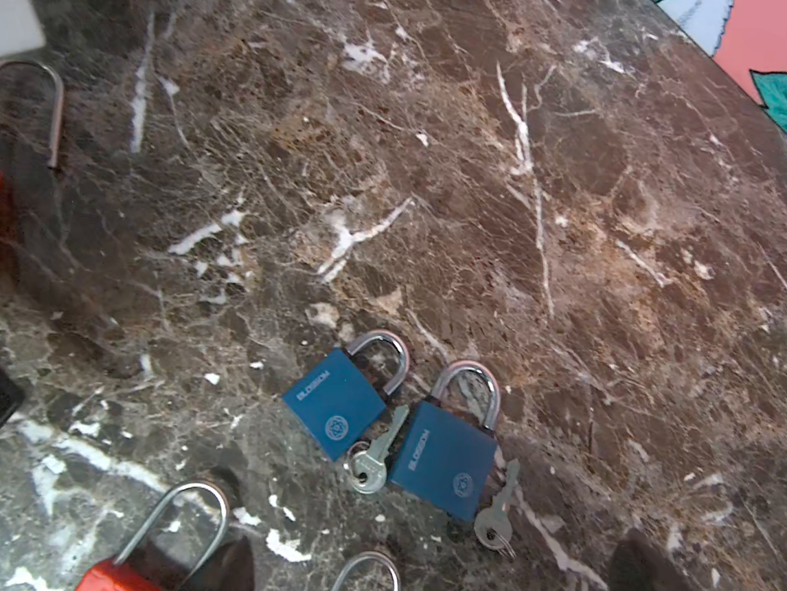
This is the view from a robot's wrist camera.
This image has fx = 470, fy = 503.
- How far is the flat key near (371, 456) from my fingertips? A rough figure will do.
- 133 millimetres
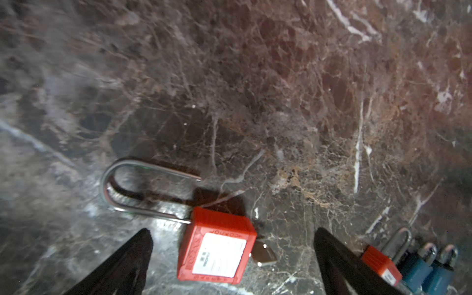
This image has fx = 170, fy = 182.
- How far is the key from my fingertips? A rough figure will do.
- 62 millimetres
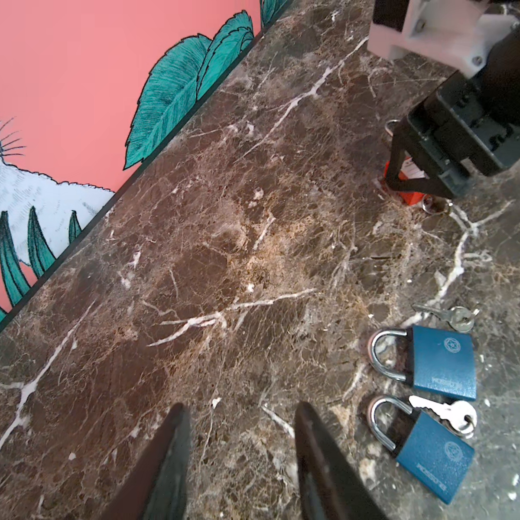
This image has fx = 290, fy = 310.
- How far is the small key near (454, 317) from my fingertips? A rough figure will do.
- 227 millimetres
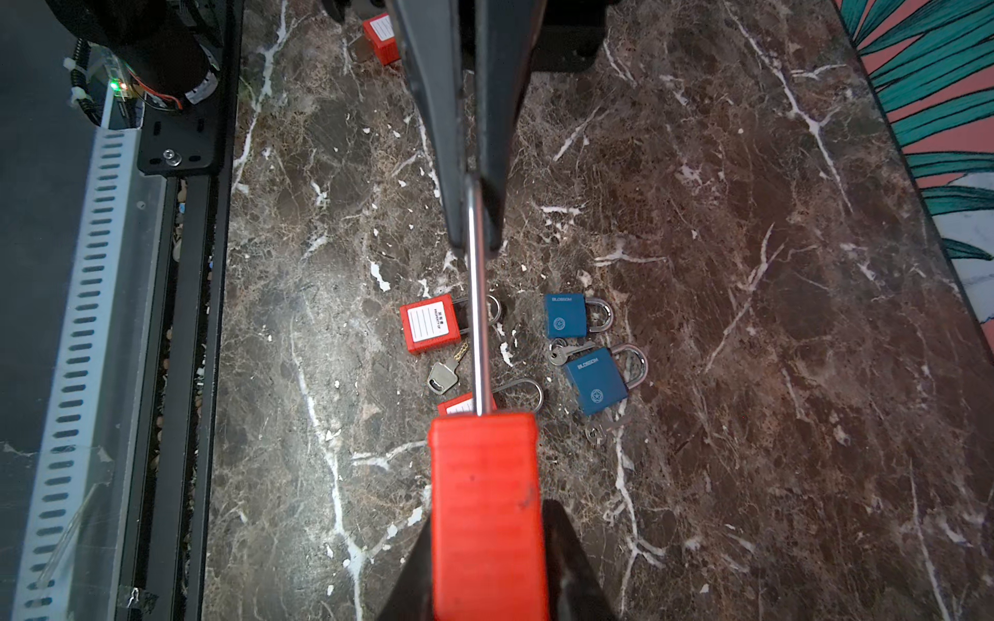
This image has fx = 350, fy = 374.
- How far is the loose silver key near (443, 376) from my fingertips? A rough figure will do.
- 214 millimetres
